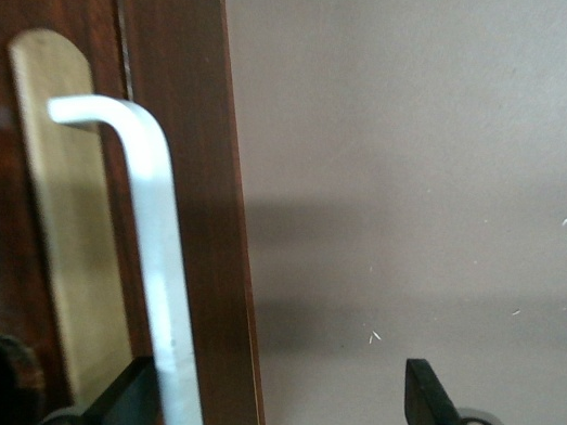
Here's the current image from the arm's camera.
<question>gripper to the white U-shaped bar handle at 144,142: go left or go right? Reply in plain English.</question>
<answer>Relative to my fingers, the white U-shaped bar handle at 144,142 is on my left.</answer>
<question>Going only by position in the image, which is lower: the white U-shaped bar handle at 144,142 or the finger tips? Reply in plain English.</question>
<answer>The finger tips are lower in the image.</answer>
